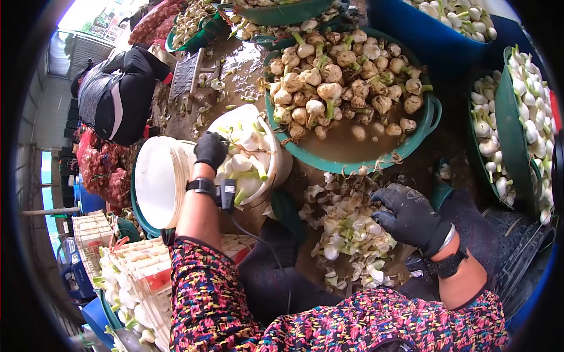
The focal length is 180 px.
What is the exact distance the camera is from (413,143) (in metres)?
0.426

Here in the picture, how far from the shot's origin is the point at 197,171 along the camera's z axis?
0.344 metres

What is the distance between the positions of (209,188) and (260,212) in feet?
1.504

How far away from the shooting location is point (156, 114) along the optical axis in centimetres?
102.1

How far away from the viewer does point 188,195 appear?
30.8 cm

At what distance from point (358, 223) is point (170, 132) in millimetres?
1174

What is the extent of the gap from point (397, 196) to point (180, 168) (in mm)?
524

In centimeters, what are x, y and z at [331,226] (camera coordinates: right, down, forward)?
(14.6, 18.6, 63.2)

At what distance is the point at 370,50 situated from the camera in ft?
1.392

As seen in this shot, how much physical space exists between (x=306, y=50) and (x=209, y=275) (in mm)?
615

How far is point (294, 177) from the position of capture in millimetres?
714

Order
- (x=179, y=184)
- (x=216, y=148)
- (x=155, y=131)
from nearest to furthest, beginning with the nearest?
(x=216, y=148) < (x=179, y=184) < (x=155, y=131)

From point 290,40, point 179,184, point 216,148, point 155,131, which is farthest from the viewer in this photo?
point 155,131

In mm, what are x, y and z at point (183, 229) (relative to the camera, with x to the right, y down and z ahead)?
(-180, 90, 254)

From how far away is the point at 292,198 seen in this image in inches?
27.57

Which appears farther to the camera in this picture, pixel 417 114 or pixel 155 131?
pixel 155 131

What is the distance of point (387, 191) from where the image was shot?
25.2cm

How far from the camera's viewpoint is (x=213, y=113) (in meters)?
0.848

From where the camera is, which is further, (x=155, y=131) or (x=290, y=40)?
(x=155, y=131)

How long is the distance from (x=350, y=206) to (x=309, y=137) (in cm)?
26.8

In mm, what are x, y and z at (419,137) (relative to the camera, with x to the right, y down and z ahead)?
(370, -108, 419)

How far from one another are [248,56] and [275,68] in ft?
1.457
